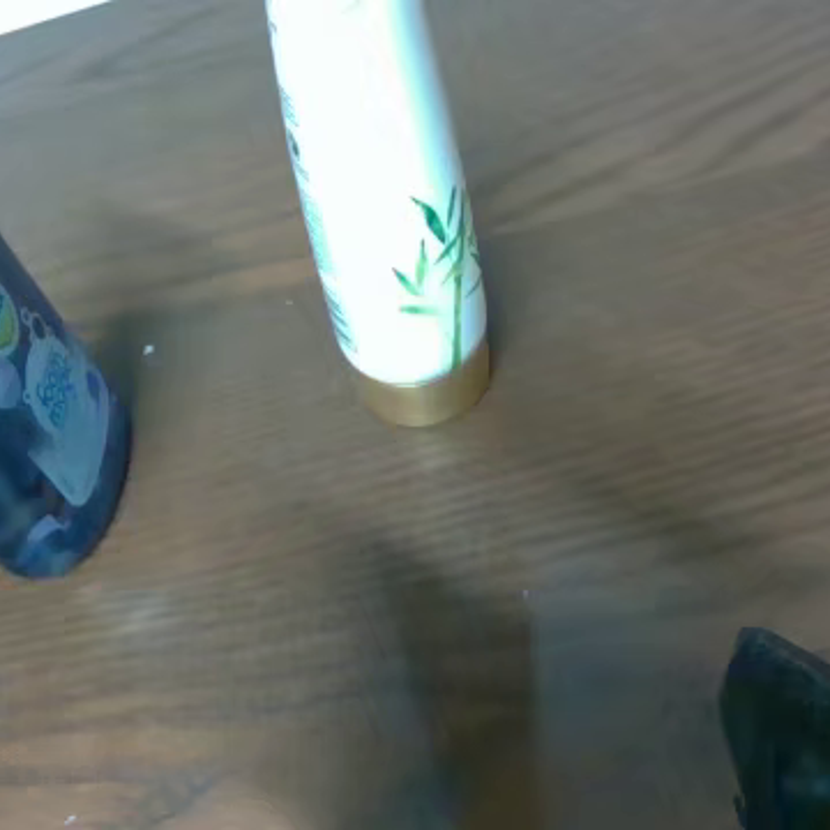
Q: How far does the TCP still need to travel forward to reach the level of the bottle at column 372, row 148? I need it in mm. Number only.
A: 110
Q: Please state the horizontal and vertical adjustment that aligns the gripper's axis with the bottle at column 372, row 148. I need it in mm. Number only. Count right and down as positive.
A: 4, -55
